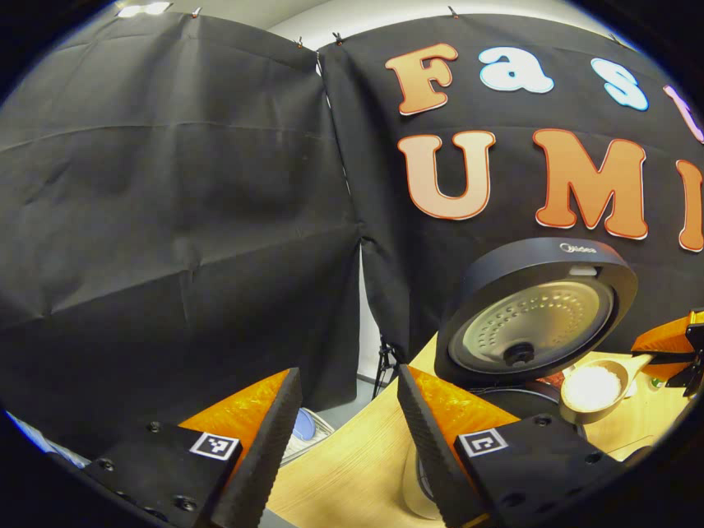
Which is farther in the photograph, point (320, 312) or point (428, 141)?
point (320, 312)

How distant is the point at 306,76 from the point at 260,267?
2.939 feet

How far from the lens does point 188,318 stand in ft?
1.626

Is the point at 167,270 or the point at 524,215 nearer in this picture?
the point at 167,270

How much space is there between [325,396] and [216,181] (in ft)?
3.687

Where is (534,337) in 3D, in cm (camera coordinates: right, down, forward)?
(21.7, 10.0, 24.7)

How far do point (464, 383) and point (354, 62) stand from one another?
1.281 m

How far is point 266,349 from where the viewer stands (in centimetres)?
71.2

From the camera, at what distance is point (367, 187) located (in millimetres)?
965

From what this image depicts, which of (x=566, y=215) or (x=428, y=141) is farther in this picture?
(x=428, y=141)

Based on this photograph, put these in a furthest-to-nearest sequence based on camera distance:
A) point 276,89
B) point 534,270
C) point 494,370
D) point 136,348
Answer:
point 276,89 > point 136,348 > point 494,370 > point 534,270

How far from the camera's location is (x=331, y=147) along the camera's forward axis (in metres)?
0.916

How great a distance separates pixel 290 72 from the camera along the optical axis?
0.736m

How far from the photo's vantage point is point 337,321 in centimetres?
103.6

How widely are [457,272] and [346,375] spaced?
76.6cm

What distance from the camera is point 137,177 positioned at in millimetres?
385

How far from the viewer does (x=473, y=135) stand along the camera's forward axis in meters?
0.627

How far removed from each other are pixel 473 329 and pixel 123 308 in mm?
594

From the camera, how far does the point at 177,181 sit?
0.464 meters

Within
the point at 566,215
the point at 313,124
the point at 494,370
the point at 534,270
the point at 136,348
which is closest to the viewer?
the point at 534,270

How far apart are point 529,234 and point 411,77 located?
2.351 ft

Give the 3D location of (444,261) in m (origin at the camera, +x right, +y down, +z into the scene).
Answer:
(0.313, -0.007, 0.850)

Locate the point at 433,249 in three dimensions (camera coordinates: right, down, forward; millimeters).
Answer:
(280, -55, 868)
